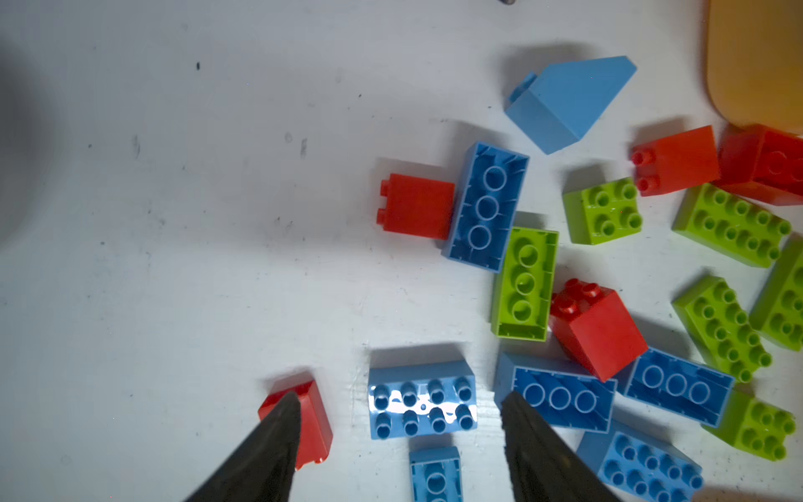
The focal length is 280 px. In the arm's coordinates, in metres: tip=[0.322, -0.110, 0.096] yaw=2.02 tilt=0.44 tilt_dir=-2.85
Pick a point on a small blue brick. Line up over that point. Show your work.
Small blue brick: at (573, 400)
Spot straight below the gripper: (387, 325)
Gap right in the image ≈ 0.109 m
Gap up in the image ≈ -0.038 m
Image right, in the arm's axes = (cos(yaw), sin(yaw)) = (cos(2.02), sin(2.02)) = (-0.434, 0.901)
Image up, in the arm's axes = (-sin(yaw), cos(yaw)) = (-0.901, -0.434)
Move = gap right * image right + gap up * image up = 0.109 * (-0.434, 0.901) + (-0.038) * (-0.901, -0.434) = (-0.013, 0.115) m
Target = tip + move = (0.322, -0.110) + (-0.013, 0.115) = (0.309, 0.005) m
Distance to move = sqrt((-0.013)^2 + 0.115^2) = 0.116 m
Lined up to begin with (within 0.02 m)? 0.116 >= 0.02, so no
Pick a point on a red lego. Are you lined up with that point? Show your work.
Red lego: at (592, 325)
Spot straight below the gripper: (387, 325)
Gap right in the image ≈ 0.112 m
Gap up in the image ≈ 0.007 m
Image right, in the arm's axes = (cos(yaw), sin(yaw)) = (cos(2.02), sin(2.02)) = (-0.434, 0.901)
Image up, in the arm's axes = (-sin(yaw), cos(yaw)) = (-0.901, -0.434)
Move = gap right * image right + gap up * image up = 0.112 * (-0.434, 0.901) + 0.007 * (-0.901, -0.434) = (-0.055, 0.098) m
Target = tip + move = (0.322, -0.110) + (-0.055, 0.098) = (0.267, -0.012) m
Distance to move = sqrt((-0.055)^2 + 0.098^2) = 0.112 m
Lined up (within 0.02 m)? 0.112 >= 0.02, so no
